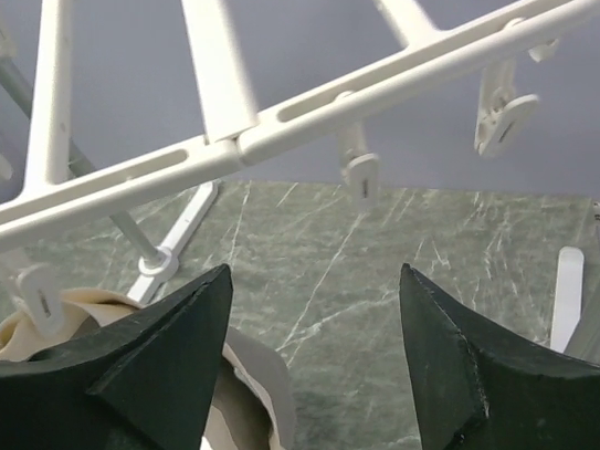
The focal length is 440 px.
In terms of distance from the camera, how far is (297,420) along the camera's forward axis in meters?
0.53

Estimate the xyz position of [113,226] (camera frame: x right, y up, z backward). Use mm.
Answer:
(-349, -2, -835)

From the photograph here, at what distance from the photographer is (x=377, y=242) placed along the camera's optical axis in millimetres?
666

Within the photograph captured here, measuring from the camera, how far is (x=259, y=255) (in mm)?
706

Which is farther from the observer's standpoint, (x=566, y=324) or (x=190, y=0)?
(x=566, y=324)

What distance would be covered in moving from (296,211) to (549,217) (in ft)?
1.30

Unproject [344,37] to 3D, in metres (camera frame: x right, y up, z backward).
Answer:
(0.058, 0.244, -0.557)

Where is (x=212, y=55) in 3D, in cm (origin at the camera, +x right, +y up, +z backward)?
(-4.0, 7.8, -20.3)

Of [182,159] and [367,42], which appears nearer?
[182,159]

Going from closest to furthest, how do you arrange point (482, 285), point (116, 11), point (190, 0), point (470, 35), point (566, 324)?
1. point (470, 35)
2. point (190, 0)
3. point (566, 324)
4. point (482, 285)
5. point (116, 11)

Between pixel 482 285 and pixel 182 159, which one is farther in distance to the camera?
pixel 482 285

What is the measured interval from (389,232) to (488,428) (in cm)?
61.9

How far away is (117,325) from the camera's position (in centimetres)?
9.6

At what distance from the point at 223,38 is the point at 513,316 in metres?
0.50

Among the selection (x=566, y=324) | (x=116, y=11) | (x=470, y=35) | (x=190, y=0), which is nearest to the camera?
(x=470, y=35)

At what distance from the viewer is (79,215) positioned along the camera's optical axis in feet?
0.57

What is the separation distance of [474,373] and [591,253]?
61.8 centimetres

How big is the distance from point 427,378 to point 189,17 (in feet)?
0.69

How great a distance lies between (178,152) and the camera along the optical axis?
0.17 m

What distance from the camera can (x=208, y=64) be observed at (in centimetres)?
19.9

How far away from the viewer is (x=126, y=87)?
29.10 inches

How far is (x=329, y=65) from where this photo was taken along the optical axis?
1.956 feet

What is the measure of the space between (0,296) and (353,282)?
620mm
